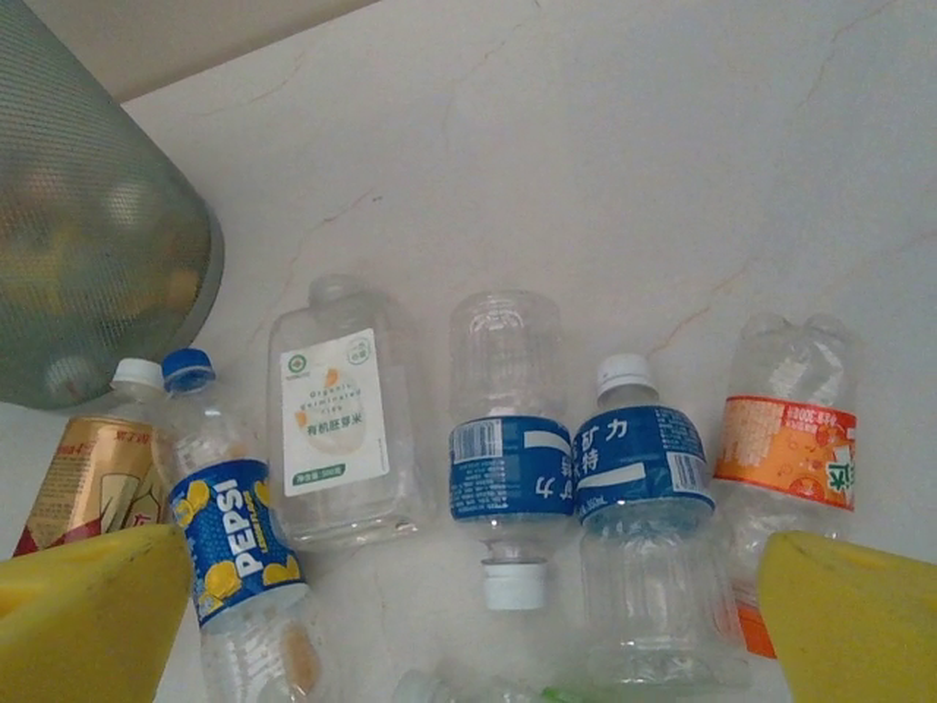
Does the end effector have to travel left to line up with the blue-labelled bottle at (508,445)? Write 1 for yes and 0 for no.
0

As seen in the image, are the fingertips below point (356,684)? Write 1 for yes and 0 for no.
0

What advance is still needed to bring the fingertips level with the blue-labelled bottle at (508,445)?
15.7 centimeters

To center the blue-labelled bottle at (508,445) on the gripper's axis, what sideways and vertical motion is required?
right 1.8 centimeters and down 9.2 centimeters

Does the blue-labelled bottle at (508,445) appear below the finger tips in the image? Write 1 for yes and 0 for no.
0

